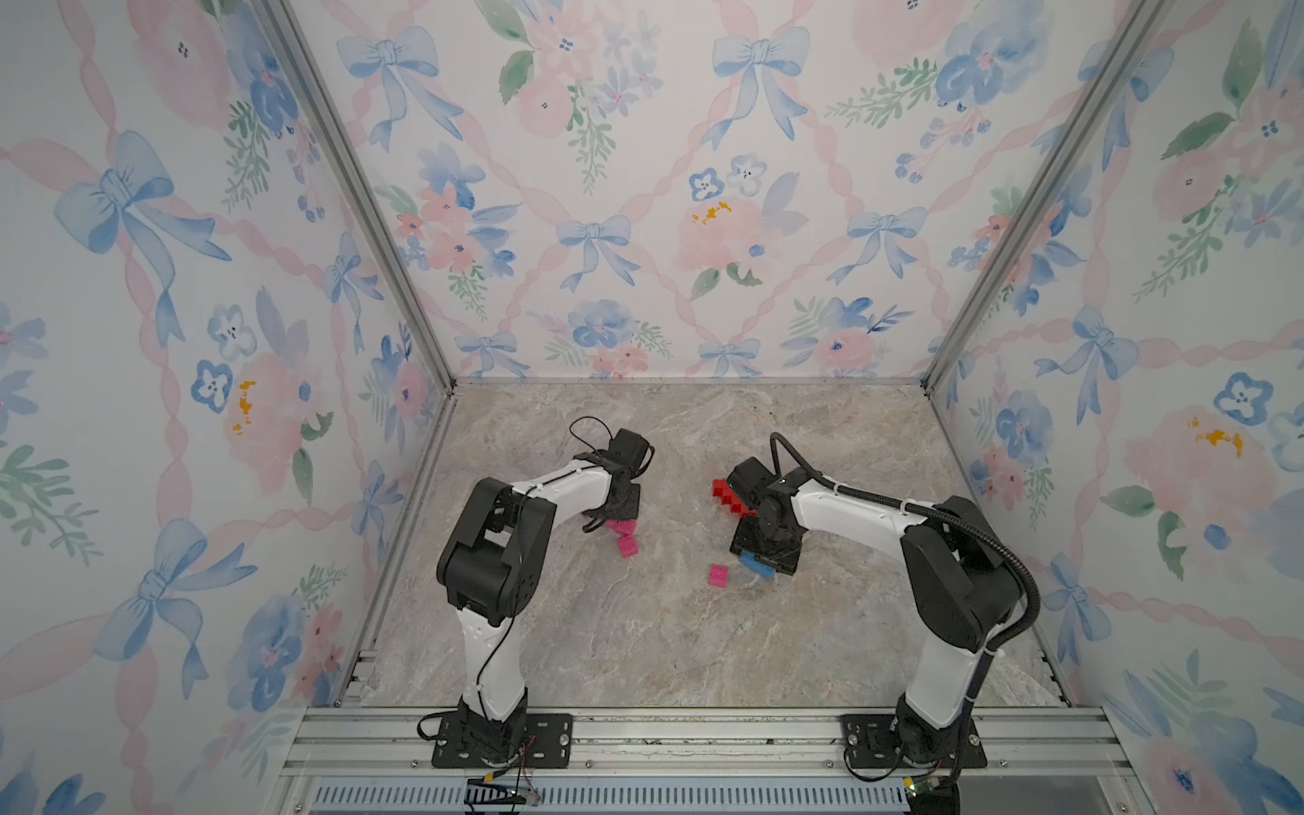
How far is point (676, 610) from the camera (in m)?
0.885
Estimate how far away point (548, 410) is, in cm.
116.9
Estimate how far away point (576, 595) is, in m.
0.902
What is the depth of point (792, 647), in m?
0.848
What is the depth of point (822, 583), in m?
0.920
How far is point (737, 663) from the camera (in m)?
0.834
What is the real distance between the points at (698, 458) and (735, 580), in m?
0.278
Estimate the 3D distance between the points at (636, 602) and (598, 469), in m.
0.308
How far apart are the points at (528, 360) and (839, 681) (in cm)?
93.4
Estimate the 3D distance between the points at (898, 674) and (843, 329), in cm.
71.0
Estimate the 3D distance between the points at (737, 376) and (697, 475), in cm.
32.5
